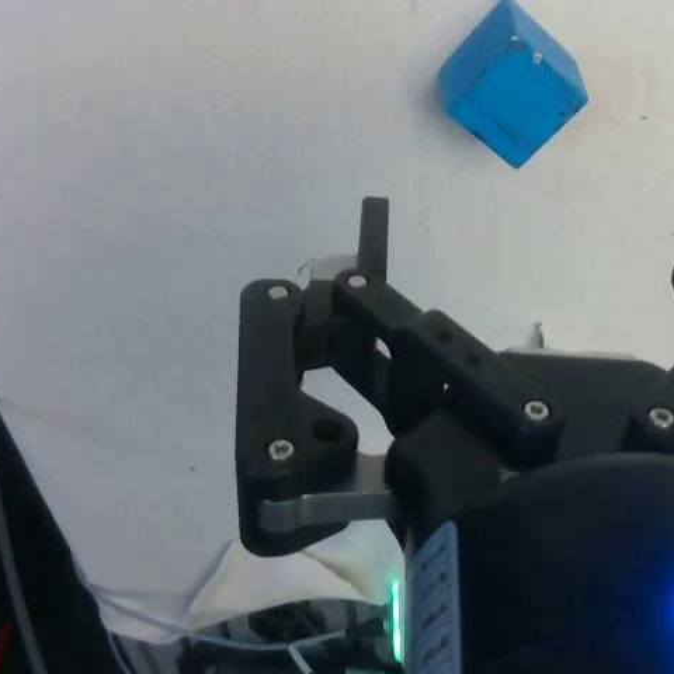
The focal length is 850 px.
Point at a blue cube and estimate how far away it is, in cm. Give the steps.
Pixel: (511, 84)
Opposite edges: (465, 40), (556, 131)
Span in the image = √((556 - 465)² + (131 - 40)²) = 129 px
Actual span ≈ 6.4 cm
Distance = focal length × actual span / span in the image = 850 × 6.4 / 129 = 42.2 cm
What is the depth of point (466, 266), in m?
0.524
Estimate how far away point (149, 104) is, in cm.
45.0
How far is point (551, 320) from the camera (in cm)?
55.5
